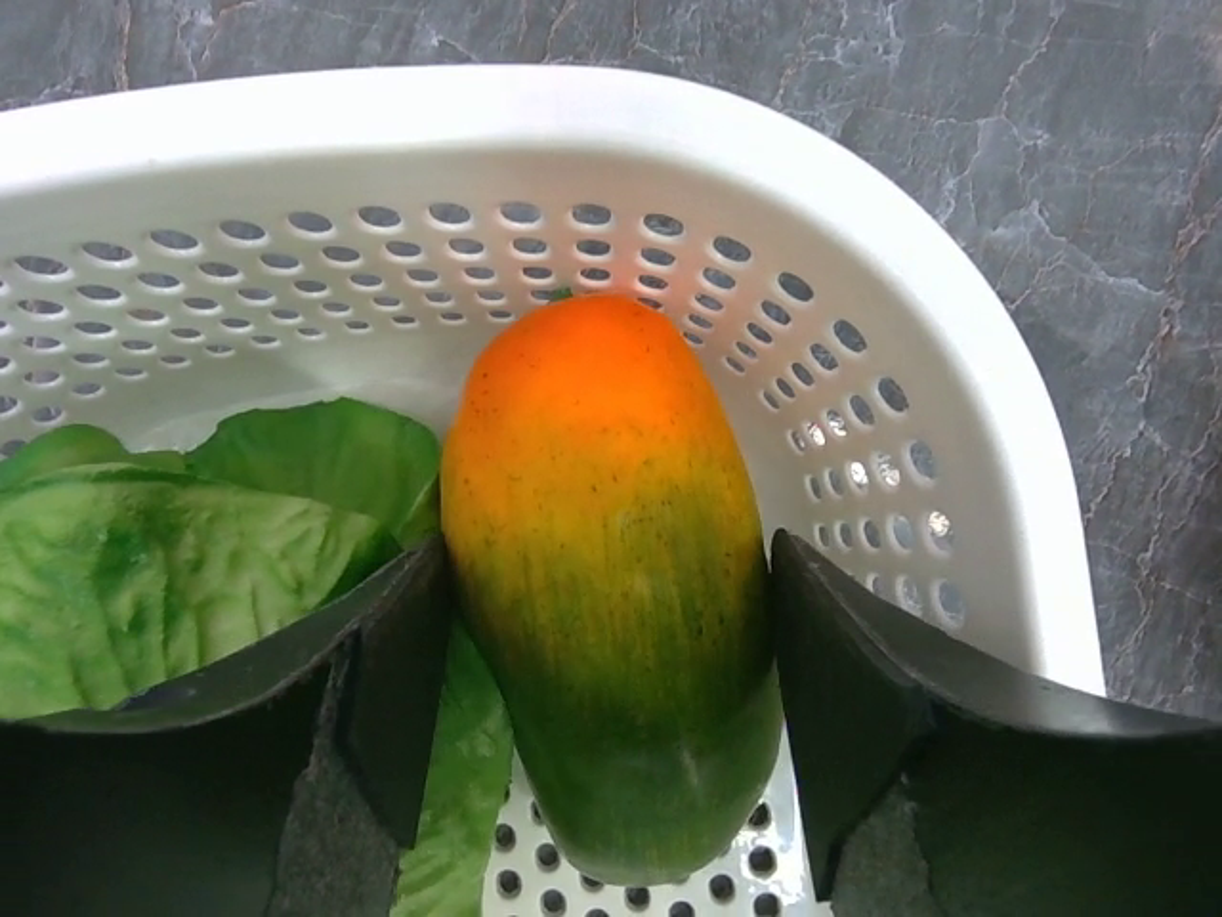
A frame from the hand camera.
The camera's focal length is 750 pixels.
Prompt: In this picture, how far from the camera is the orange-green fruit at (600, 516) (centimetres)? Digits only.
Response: 11.5

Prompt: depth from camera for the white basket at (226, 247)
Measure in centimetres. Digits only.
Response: 12.7

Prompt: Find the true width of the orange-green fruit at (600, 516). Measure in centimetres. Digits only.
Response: 5.0

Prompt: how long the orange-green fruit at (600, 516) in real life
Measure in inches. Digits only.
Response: 4.0

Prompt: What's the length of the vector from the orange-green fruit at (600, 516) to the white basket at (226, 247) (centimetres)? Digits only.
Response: 7.9

